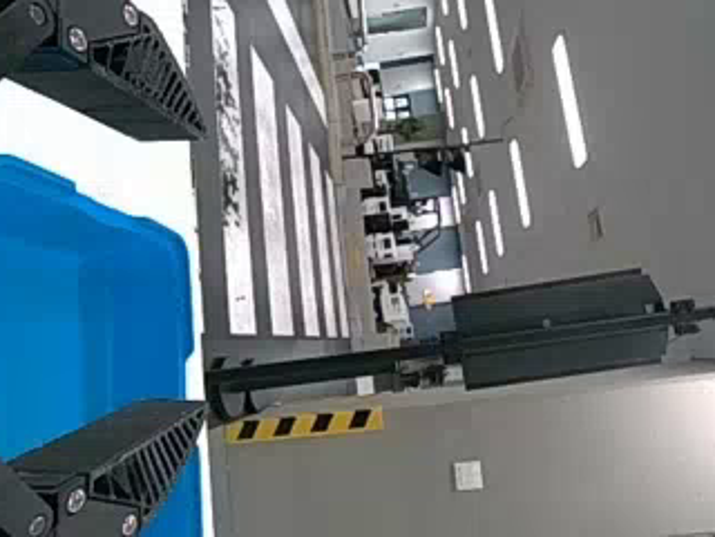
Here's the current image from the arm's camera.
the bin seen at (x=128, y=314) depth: 0.47 meters
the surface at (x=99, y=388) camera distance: 0.45 meters
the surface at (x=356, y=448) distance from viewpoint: 2.37 meters
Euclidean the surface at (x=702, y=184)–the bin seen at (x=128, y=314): 3.13 meters
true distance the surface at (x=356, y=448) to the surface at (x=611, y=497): 1.20 meters
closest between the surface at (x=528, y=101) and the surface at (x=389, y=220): The surface at (x=528, y=101)
